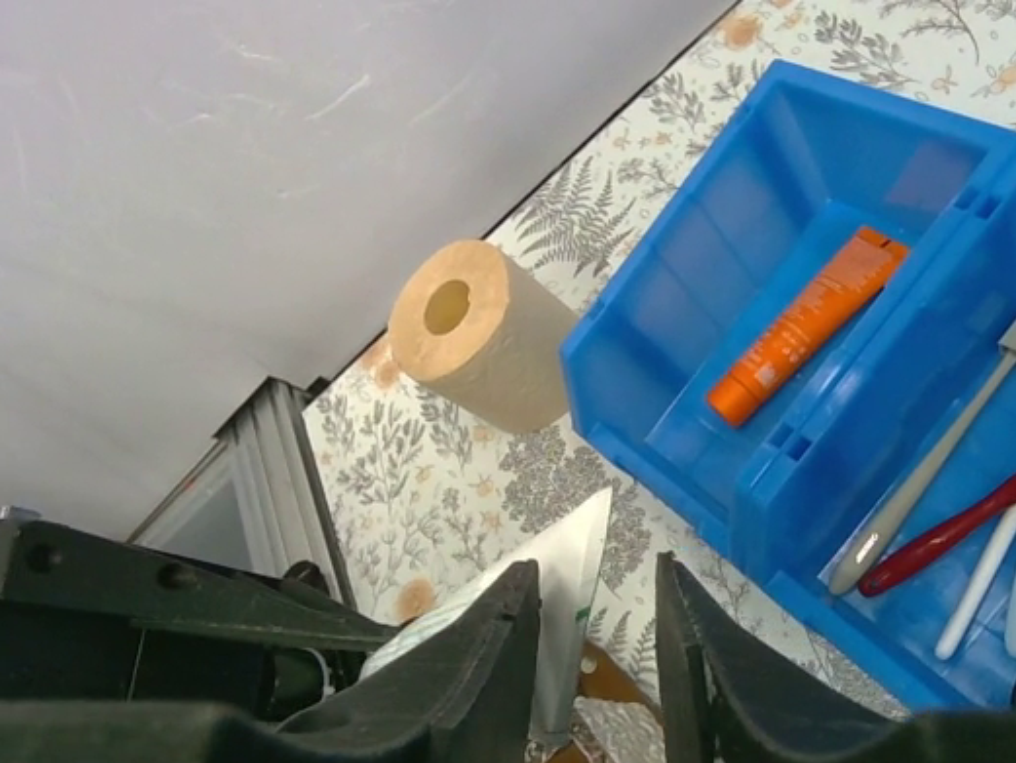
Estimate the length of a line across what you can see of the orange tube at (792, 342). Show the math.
True size ≈ 15.0 cm
Opposite edges: (724, 418), (888, 238)
Apparent size = √((888 - 724)² + (418 - 238)²) = 244 px
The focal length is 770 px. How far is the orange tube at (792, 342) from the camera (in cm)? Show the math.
Depth = focal length · true size / apparent size = 770 · 15.0 / 244 = 47.3 cm
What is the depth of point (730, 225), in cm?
46.1
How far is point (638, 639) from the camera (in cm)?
48.9
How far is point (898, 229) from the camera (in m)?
0.471
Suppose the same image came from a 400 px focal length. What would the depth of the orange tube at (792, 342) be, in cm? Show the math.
Depth = focal length · true size / apparent size = 400 · 15.0 / 244 = 24.6 cm
